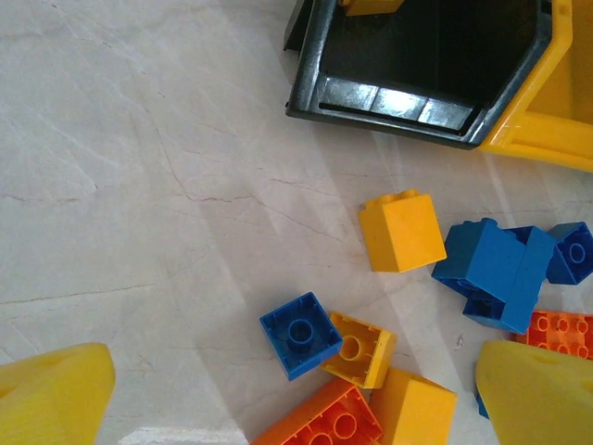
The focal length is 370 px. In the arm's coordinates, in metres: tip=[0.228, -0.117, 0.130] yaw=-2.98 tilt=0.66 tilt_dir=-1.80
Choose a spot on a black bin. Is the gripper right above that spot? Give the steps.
Black bin: pixel (388, 103)
Where the gripper would land: (233, 317)
Offset right in the picture ≈ 0.077 m
Offset up in the picture ≈ 0.115 m
Picture right, in the arm's axes = (cos(yaw), sin(yaw)) = (cos(-2.98), sin(-2.98)) = (-0.987, -0.161)
Picture up, in the arm's axes = (-sin(yaw), cos(yaw)) = (0.161, -0.987)
Move = offset right × picture right + offset up × picture up = 0.077 × (-0.987, -0.161) + 0.115 × (0.161, -0.987) = (-0.057, -0.126) m
New position = tip + move = (0.228, -0.117) + (-0.057, -0.126) = (0.171, -0.243) m
Length of the move = √((-0.057)² + (-0.126)²) = 0.138 m
Lined up (within 0.02 m)? 0.138 ≥ 0.02, so no
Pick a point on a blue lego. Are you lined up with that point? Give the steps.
Blue lego: pixel (299, 334)
Where the gripper would land: (233, 317)
Offset right in the picture ≈ 0.033 m
Offset up in the picture ≈ -0.008 m
Picture right, in the arm's axes = (cos(yaw), sin(yaw)) = (cos(-2.98), sin(-2.98)) = (-0.987, -0.161)
Picture up, in the arm's axes = (-sin(yaw), cos(yaw)) = (0.161, -0.987)
Move = offset right × picture right + offset up × picture up = 0.033 × (-0.987, -0.161) + (-0.008) × (0.161, -0.987) = (-0.034, 0.003) m
New position = tip + move = (0.228, -0.117) + (-0.034, 0.003) = (0.194, -0.114) m
Length of the move = √((-0.034)² + 0.003²) = 0.034 m
Lined up (within 0.02 m)? 0.034 ≥ 0.02, so no
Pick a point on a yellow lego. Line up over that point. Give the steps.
Yellow lego: pixel (403, 229)
Where the gripper would land: (233, 317)
Offset right in the picture ≈ 0.087 m
Offset up in the picture ≈ 0.047 m
Picture right, in the arm's axes = (cos(yaw), sin(yaw)) = (cos(-2.98), sin(-2.98)) = (-0.987, -0.161)
Picture up, in the arm's axes = (-sin(yaw), cos(yaw)) = (0.161, -0.987)
Move = offset right × picture right + offset up × picture up = 0.087 × (-0.987, -0.161) + 0.047 × (0.161, -0.987) = (-0.078, -0.060) m
New position = tip + move = (0.228, -0.117) + (-0.078, -0.060) = (0.150, -0.177) m
Length of the move = √((-0.078)² + (-0.060)²) = 0.098 m
Already lined up (within 0.02 m)? 0.098 ≥ 0.02, so no
